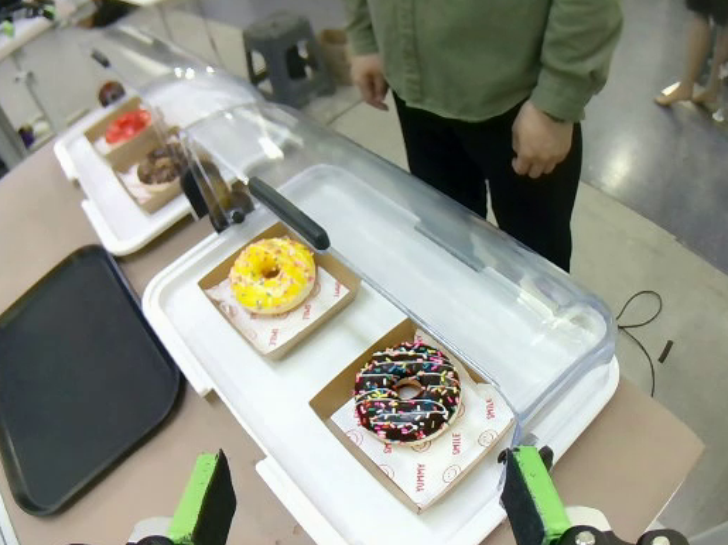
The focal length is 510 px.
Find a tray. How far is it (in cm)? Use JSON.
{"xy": [78, 374], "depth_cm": 52.0}
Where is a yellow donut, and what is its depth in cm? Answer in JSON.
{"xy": [273, 274], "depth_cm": 53.3}
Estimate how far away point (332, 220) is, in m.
0.364
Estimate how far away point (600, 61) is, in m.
0.557
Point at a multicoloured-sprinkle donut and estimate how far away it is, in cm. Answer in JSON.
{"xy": [417, 367], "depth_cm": 43.1}
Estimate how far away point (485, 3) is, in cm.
56.0
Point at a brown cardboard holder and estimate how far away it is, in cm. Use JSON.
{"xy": [216, 276], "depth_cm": 55.3}
